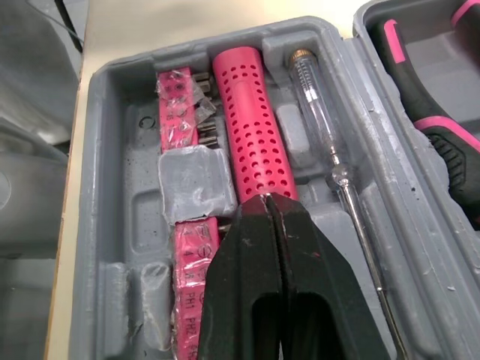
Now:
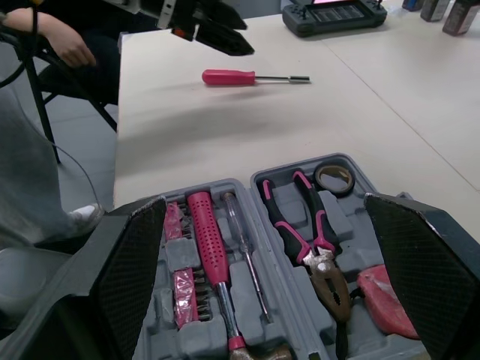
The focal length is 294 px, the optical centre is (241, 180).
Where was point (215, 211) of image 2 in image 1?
[271, 91]
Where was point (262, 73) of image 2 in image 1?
out of view
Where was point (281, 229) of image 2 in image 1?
[437, 134]
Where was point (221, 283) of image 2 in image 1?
hidden
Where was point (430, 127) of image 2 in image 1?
out of view
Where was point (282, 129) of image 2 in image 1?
out of view
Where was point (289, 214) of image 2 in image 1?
[450, 99]
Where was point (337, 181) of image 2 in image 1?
out of view
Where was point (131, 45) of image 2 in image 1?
out of view
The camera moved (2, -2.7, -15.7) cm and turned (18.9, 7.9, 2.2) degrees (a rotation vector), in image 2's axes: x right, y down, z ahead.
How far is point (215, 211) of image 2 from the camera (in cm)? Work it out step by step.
Same point in image 1: (271, 91)
Lens distortion: small
Corrected for the turn = (271, 91) rotated by (-18.9, -7.9, -2.2) degrees = (228, 191)
Parallax in y = 191 − 211 = -20 px
Pixels from centre = 191 − 180 = 11 px
Depth = (focal length × move down − pixels from centre × move ahead) ÷ parallax = (294 × (-2.7) − 11 × (-15.7)) ÷ (-20) = (-793.8 − (-172.7)) ÷ (-20) = -621.1 ÷ (-20) = 31.1 cm
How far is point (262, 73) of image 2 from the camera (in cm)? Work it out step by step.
Same point in image 1: out of view, so can't triangulate
Estimated depth ≈ 49.8 cm
